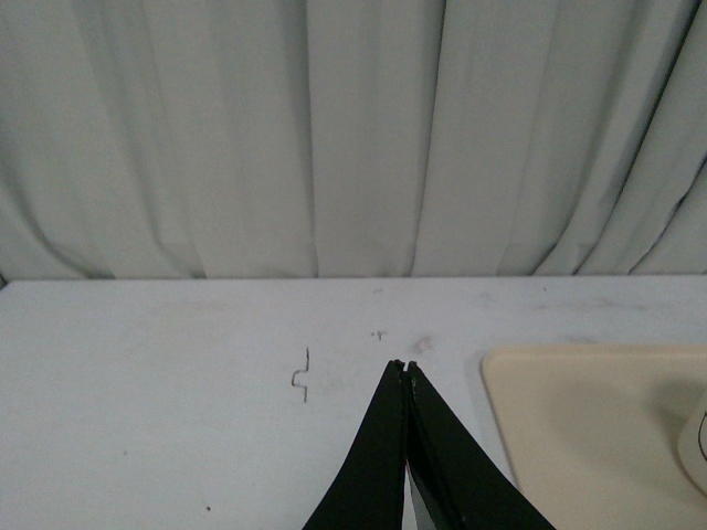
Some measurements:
Give the pixel coordinates of the scuffed white tabletop. (x=167, y=388)
Report the depth value at point (x=497, y=171). Use cm. 47.0
i need the depth for point (x=81, y=59)
Use cm. 39.3
